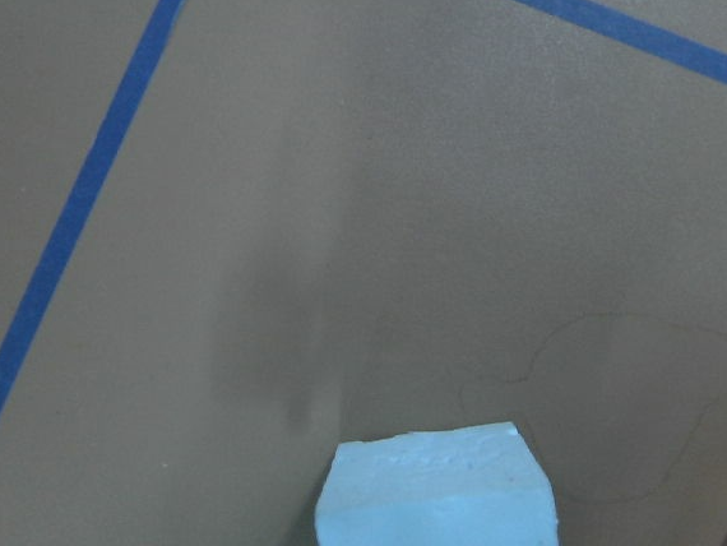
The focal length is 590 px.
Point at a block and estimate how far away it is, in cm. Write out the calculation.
Location: (461, 487)
Edge pixels: (325, 484), (549, 484)
Apparent size = 549 − 325 = 224 px
True size ≈ 6.3 cm
Distance from the camera = focal length × true size ÷ apparent size = 590 × 6.3 ÷ 224 = 16.6 cm
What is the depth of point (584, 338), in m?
0.211
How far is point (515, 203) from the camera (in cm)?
21.3
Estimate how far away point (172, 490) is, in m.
0.212
